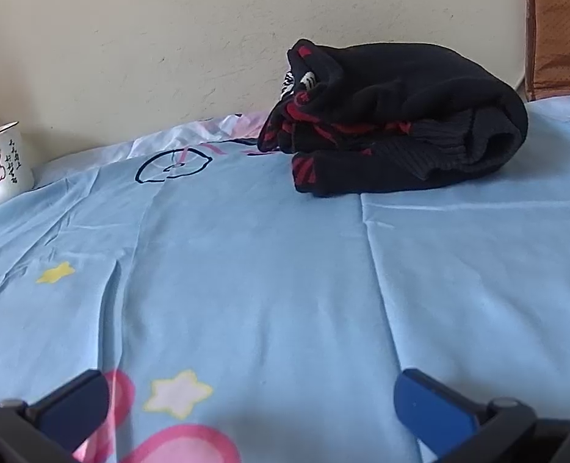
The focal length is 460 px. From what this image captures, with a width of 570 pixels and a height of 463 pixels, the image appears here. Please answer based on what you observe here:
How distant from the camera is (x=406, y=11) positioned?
1.511 feet

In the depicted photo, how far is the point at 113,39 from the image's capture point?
482 millimetres

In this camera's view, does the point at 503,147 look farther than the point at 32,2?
No

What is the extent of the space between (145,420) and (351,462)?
0.08m

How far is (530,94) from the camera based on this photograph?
0.48 m

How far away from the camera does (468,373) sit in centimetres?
16.1

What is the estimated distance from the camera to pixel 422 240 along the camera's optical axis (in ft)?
0.81

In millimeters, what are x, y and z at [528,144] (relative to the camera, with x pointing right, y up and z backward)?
(214, 80, -354)

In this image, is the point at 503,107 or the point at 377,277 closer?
the point at 377,277

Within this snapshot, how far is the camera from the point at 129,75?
505mm

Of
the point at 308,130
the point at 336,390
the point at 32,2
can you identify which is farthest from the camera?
the point at 32,2

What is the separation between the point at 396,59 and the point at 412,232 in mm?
185

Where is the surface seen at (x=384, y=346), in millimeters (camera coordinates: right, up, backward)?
(42, -48, -183)

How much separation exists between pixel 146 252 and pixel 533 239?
24.1 centimetres

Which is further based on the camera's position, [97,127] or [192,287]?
[97,127]

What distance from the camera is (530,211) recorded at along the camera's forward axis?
25.6 cm

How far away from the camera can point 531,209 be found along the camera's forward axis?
0.26m

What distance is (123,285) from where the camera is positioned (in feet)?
0.84

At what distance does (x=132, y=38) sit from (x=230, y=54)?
0.392ft

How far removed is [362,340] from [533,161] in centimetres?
23.4

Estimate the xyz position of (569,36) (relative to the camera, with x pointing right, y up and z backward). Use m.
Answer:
(0.343, 0.240, -0.432)

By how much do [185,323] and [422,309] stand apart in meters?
0.12

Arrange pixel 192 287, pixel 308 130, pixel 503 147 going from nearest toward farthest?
1. pixel 192 287
2. pixel 503 147
3. pixel 308 130
